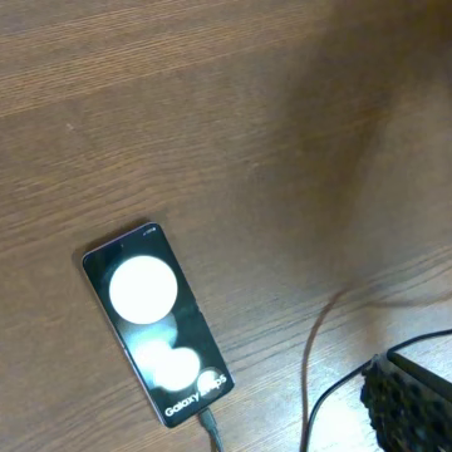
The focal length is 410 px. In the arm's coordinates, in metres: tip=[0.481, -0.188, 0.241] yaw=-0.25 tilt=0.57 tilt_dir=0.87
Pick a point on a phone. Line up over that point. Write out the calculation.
Phone: at (133, 271)
Going straight down, the gripper lands at: (103, 284)
Gap right in the picture ≈ 0.024 m
Gap up in the picture ≈ 0.010 m
Picture right, in the arm's axes = (cos(yaw), sin(yaw)) = (cos(-0.25), sin(-0.25)) = (0.969, -0.247)
Picture up, in the arm's axes = (-sin(yaw), cos(yaw)) = (0.247, 0.969)
Move = gap right · picture right + gap up · picture up = 0.024 · (0.969, -0.247) + 0.010 · (0.247, 0.969) = (0.026, 0.004) m
Goal = tip + move = (0.481, -0.188) + (0.026, 0.004) = (0.507, -0.184) m
Distance to move = √(0.026² + 0.004²) = 0.026 m
Lined up before the move (within 0.02 m)? 0.026 ≥ 0.02, so no
